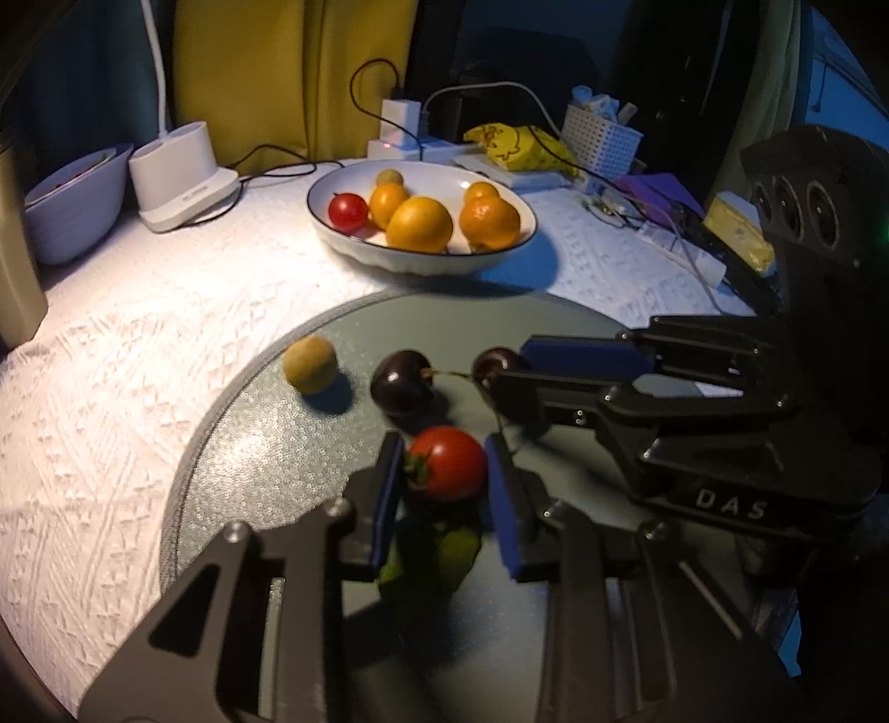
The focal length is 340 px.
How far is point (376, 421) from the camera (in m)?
0.141
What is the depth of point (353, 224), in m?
0.220
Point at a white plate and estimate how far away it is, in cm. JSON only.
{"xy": [445, 184], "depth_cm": 29.7}
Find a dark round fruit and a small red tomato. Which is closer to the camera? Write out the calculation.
Dark round fruit: pixel (399, 387), depth ≈ 12.8 cm
Small red tomato: pixel (445, 462), depth ≈ 10.4 cm
Depths: 10.4 < 12.8
Answer: small red tomato
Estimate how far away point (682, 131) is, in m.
0.640
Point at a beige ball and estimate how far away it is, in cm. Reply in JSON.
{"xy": [310, 362], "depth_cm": 12.9}
